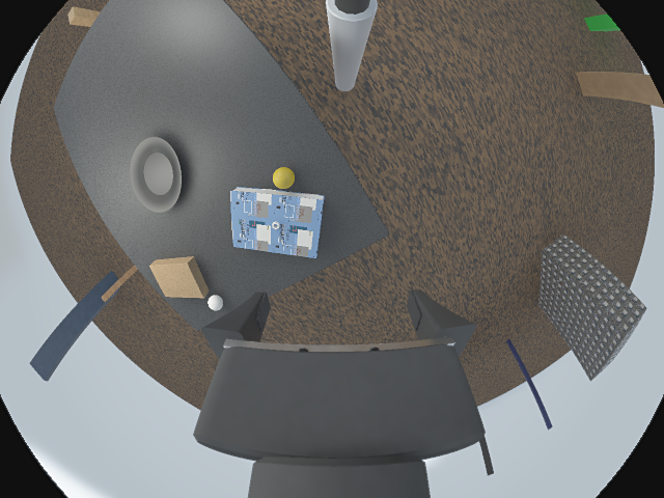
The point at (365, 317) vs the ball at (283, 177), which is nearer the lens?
The ball at (283, 177).

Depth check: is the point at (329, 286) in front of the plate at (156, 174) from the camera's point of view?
No.

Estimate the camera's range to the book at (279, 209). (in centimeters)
40 centimeters.

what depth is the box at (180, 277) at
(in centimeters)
50 centimeters.

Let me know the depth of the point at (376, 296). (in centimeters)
145 centimeters.

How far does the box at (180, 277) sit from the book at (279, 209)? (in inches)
14 inches.

